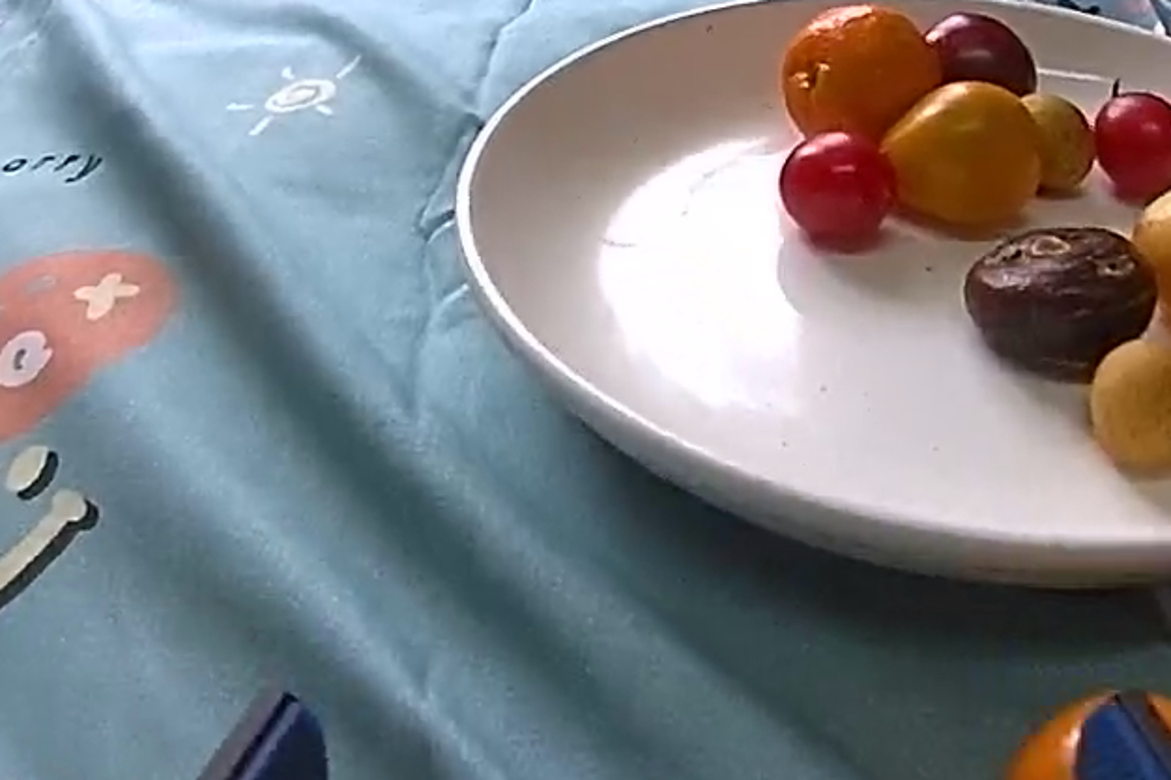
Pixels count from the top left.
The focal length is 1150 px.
**If you guide a person sharing the camera's view toward the white plate located at (837, 403) by clock directions, with 12 straight ahead, is it closer to 3 o'clock or 9 o'clock?**
3 o'clock.

**If the robot shifts sideways to the camera's left, does it go toward or away from the white plate located at (837, 403)?**
Away from.

